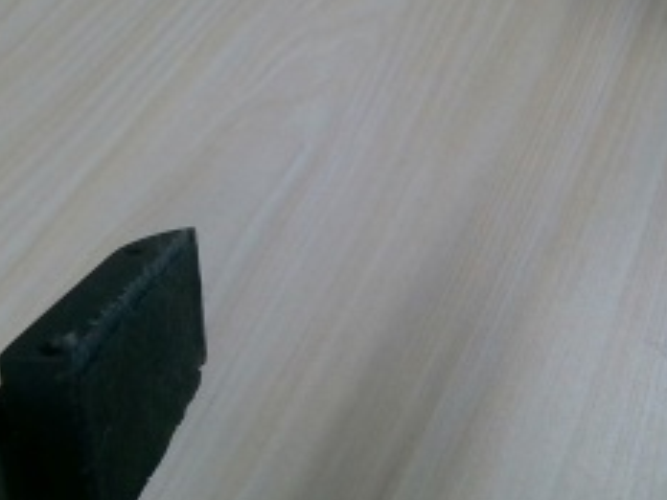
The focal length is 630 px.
estimated depth of the spot at pixel <90, 461>:
6.8 centimetres.
Euclidean the spot at pixel <656, 191>–the spot at pixel <458, 199>:
7.4 centimetres.
range to the spot at pixel <524, 386>:
19.3 centimetres.
direct distance the spot at pixel <159, 380>–the spot at pixel <633, 271>:
17.6 centimetres.
the spot at pixel <633, 271> z distance from camera:
20.7 centimetres.
